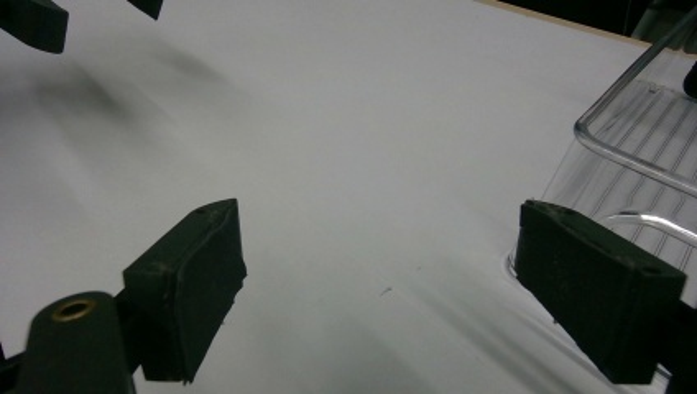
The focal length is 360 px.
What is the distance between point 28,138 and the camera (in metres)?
0.215

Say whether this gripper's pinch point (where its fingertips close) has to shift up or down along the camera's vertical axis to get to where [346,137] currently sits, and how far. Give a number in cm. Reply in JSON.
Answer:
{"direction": "up", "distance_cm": 4.4}

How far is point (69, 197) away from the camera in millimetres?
182

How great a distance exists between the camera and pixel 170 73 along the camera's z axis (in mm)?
279

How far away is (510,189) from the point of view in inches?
7.70

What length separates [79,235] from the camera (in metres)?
0.165

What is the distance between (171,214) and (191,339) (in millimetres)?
123

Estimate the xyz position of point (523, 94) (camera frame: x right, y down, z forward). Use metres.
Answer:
(0.135, -0.078, 0.273)

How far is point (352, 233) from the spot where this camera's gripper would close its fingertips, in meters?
0.059

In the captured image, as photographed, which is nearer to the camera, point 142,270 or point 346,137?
point 142,270

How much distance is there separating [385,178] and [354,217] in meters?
0.034

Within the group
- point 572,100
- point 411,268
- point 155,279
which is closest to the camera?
point 155,279

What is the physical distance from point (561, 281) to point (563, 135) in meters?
0.191

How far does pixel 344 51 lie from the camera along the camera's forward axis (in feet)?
1.045

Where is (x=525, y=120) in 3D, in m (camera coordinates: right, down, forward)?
(0.122, -0.052, 0.245)

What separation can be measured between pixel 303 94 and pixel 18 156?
174mm

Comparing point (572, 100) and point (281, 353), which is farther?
point (572, 100)

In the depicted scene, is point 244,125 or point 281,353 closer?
point 281,353

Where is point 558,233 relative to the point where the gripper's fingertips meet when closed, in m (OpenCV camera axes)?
(0.039, 0.002, -0.032)

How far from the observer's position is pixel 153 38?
325mm

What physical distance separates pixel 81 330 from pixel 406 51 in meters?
0.322

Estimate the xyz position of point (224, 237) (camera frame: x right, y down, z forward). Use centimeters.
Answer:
(-2.8, 0.9, 8.2)

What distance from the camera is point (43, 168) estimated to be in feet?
0.647

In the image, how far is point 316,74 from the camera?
285 millimetres

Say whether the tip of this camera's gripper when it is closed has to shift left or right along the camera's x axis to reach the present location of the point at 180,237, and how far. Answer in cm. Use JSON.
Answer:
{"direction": "left", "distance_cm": 4.3}

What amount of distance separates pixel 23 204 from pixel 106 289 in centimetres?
8.2

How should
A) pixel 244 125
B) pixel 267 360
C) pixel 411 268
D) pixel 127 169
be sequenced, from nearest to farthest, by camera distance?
pixel 267 360 → pixel 411 268 → pixel 127 169 → pixel 244 125
